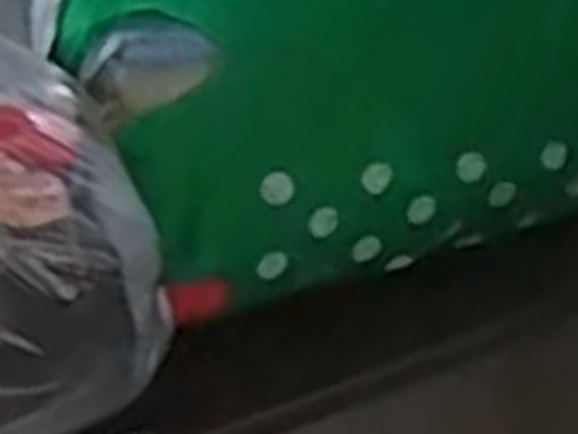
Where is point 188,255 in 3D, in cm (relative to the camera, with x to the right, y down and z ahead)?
(-5.2, 2.0, 74.7)

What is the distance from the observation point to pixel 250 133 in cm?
74.7

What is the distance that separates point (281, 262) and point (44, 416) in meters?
0.159

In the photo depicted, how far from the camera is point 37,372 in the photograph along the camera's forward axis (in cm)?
67.2

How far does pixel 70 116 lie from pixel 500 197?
26.3 centimetres

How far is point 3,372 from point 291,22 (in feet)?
0.772

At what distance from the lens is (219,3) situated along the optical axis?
74.3cm

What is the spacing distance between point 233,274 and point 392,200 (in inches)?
4.02

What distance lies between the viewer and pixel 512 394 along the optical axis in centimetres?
122.0

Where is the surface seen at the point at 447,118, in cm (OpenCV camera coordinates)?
(8.9, -5.6, 79.6)

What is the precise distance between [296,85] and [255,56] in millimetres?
26

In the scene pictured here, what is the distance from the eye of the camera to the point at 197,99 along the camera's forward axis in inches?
29.04

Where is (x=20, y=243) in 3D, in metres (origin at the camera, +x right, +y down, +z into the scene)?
(-0.120, 0.012, 0.651)

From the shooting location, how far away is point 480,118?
0.803 m

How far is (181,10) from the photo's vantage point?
0.737 metres

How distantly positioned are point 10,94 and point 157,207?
100mm

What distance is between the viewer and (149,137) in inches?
28.70

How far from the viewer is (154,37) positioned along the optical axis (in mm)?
732
